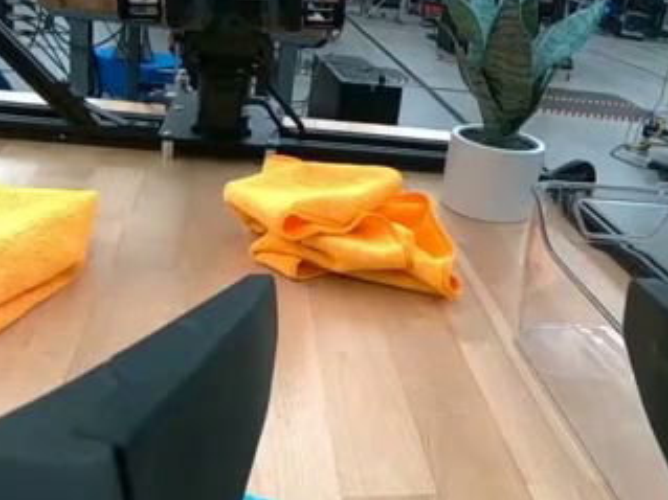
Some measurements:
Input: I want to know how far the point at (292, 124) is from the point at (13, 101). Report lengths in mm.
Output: 304
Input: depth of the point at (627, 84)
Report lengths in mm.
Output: 3038
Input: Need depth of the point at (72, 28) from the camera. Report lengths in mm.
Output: 1347
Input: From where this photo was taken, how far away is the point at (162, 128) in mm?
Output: 741
